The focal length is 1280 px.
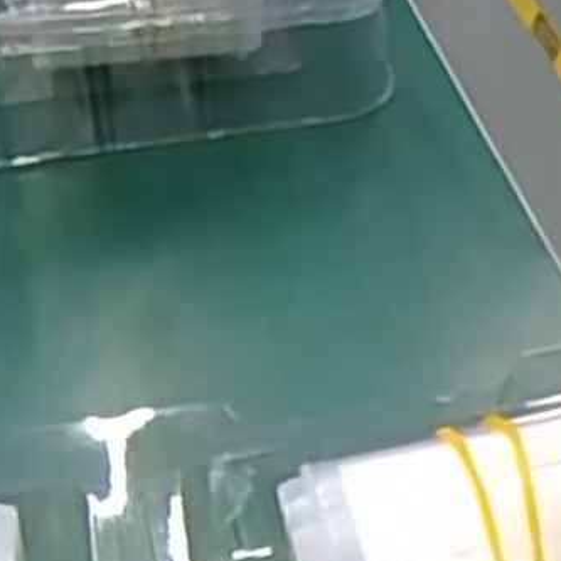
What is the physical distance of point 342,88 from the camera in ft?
1.106

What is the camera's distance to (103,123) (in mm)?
329

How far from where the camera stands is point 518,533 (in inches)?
7.25

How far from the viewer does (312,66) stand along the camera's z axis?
33.2 cm

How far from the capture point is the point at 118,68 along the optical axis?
12.72 inches

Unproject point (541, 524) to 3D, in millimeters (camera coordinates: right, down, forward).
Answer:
(38, 35, 185)

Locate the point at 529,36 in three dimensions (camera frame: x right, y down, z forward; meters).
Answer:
(0.334, -0.327, 1.682)

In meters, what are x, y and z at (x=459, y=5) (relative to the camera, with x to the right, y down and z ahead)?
(0.230, -0.354, 1.623)

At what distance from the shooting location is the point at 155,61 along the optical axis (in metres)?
0.324

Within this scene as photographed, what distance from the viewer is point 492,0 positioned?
1.650 metres

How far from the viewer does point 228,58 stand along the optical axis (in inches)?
12.89

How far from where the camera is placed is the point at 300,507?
190mm
